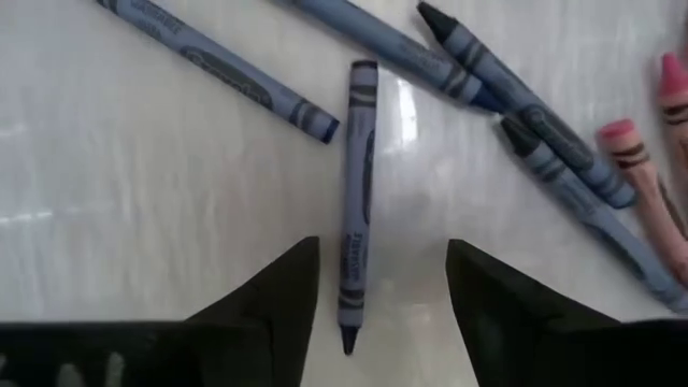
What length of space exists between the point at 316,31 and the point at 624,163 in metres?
0.11

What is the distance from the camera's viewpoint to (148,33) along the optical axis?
9.7 centimetres

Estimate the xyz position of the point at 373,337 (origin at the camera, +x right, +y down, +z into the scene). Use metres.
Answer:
(0.009, 0.046, 0.111)

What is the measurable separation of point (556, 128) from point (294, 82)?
0.270 feet

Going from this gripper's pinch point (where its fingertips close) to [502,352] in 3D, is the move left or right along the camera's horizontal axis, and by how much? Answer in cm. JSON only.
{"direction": "right", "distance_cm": 2.3}

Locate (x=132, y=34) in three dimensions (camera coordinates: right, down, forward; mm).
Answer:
(-62, -46, 98)

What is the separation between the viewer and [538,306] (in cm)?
6.4

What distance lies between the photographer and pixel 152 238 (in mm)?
103

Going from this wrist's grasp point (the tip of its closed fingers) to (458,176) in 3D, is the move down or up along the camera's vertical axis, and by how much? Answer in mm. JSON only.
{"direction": "up", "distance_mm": 24}

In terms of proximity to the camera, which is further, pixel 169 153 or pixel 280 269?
pixel 169 153

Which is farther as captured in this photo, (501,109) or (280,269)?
(501,109)

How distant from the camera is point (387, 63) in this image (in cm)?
10.6

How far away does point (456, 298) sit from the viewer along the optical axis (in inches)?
3.67

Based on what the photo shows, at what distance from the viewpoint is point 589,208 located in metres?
0.11

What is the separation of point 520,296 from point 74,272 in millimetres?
121

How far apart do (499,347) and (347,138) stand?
0.222 ft

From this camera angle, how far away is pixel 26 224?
0.325 feet

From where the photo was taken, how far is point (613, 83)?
0.11 m

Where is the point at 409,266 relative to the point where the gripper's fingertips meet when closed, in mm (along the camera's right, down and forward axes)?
(9, 4, 1)

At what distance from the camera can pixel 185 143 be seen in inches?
4.01

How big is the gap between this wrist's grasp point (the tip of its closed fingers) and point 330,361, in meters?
0.04

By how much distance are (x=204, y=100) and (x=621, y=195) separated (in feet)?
0.44

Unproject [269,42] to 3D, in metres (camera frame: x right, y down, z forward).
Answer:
(-0.023, -0.045, 0.102)

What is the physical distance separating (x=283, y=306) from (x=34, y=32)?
4.07 inches
